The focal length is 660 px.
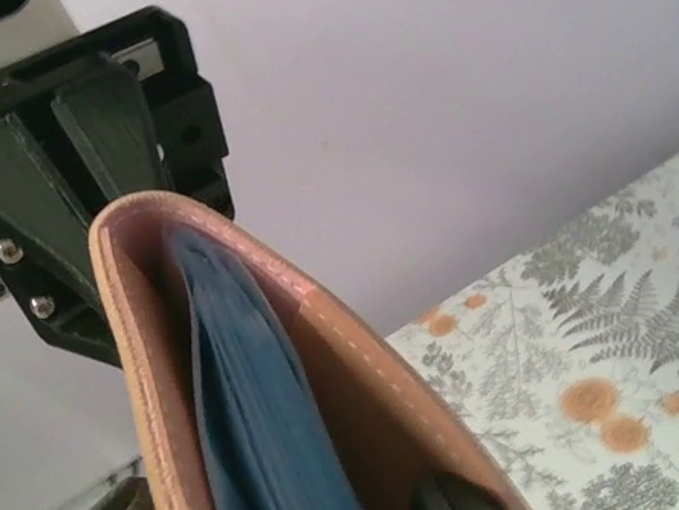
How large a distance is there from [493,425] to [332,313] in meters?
0.455

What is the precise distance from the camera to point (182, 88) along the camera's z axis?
192 millimetres

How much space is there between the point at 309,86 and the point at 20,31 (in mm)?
460

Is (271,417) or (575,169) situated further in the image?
(575,169)

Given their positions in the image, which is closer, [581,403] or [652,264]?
[581,403]

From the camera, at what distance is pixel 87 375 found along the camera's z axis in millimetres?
651

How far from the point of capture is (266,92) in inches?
23.24

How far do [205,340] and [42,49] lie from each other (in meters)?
0.112

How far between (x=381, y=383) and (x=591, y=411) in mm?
439

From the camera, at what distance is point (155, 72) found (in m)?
0.185

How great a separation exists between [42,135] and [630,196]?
2.014ft

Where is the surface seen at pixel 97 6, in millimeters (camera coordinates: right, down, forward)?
(-199, -203, 527)

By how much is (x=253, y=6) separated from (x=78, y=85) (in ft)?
1.461

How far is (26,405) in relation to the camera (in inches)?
25.41

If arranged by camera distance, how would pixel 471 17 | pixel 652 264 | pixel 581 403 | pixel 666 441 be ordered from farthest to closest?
1. pixel 471 17
2. pixel 652 264
3. pixel 581 403
4. pixel 666 441

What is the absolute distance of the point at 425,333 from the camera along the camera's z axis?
2.110ft

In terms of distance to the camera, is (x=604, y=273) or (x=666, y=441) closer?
(x=666, y=441)

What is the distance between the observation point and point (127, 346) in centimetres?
8.2

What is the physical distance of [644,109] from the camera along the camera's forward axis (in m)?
0.694

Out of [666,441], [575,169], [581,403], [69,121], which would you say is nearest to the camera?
[69,121]

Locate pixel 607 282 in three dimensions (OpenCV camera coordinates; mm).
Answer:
(226, 24, 576)

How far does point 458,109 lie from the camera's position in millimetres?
643

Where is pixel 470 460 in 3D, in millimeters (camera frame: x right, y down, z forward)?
(16, 26, 83)
